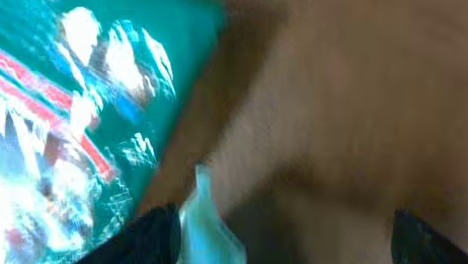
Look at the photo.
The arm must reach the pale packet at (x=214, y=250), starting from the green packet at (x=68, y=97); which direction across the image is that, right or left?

right

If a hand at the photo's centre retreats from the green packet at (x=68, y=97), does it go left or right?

right

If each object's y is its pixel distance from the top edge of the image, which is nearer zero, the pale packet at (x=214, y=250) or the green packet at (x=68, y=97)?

the green packet

